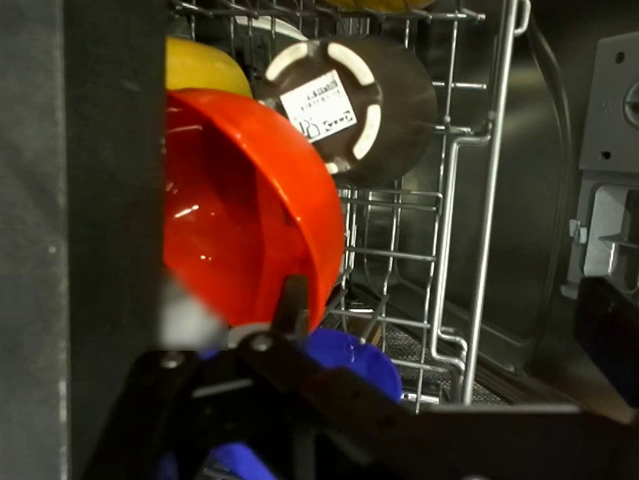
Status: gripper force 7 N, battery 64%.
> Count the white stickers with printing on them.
There is one white sticker with printing on it.
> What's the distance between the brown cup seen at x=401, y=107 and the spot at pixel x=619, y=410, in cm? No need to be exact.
30
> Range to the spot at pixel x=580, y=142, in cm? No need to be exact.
40
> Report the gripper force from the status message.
7 N
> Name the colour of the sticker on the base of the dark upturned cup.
The sticker is white.
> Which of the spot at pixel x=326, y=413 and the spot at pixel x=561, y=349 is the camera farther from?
spot at pixel x=561, y=349
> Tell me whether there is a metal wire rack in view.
Yes, there is a metal wire rack in view.
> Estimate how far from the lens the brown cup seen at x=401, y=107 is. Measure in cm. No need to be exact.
25
